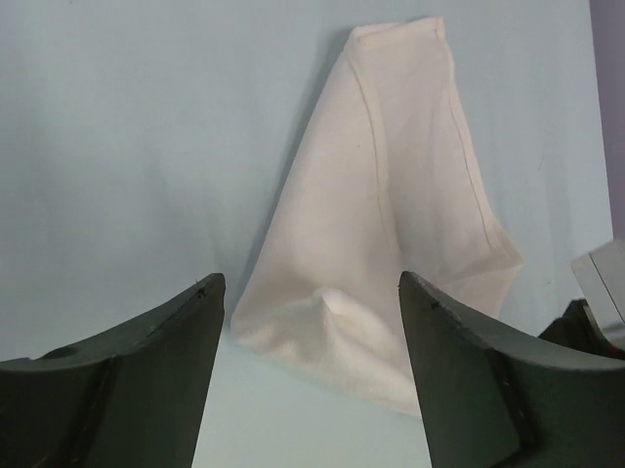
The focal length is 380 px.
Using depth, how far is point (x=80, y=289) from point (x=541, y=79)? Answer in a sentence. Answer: The actual distance between point (x=80, y=289) and point (x=541, y=79) is close to 530 mm.
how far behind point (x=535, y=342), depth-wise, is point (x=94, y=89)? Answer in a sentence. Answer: How much farther point (x=94, y=89) is than point (x=535, y=342) from the camera: 83 mm.
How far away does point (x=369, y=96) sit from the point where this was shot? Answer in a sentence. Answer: Measured from the camera, point (x=369, y=96) is 266 mm away.
